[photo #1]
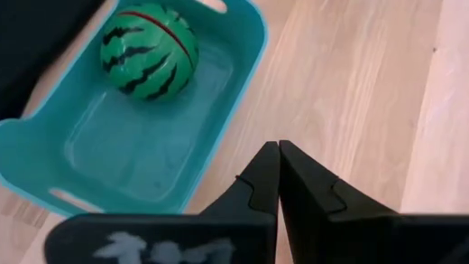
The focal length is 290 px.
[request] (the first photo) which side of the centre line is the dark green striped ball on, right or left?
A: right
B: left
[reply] B
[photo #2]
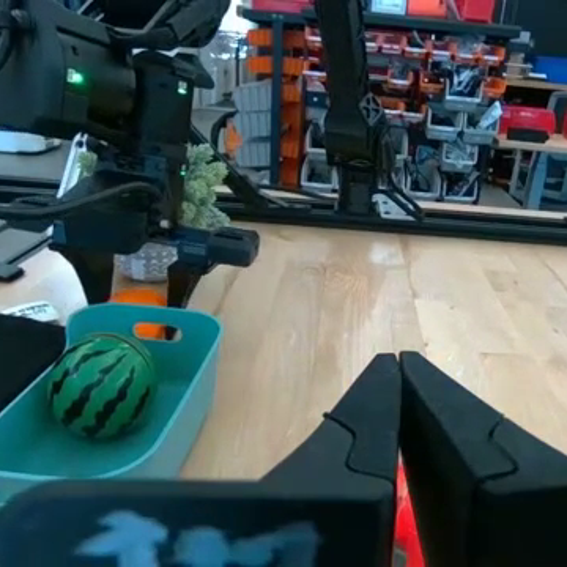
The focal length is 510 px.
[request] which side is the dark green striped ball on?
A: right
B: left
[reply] B
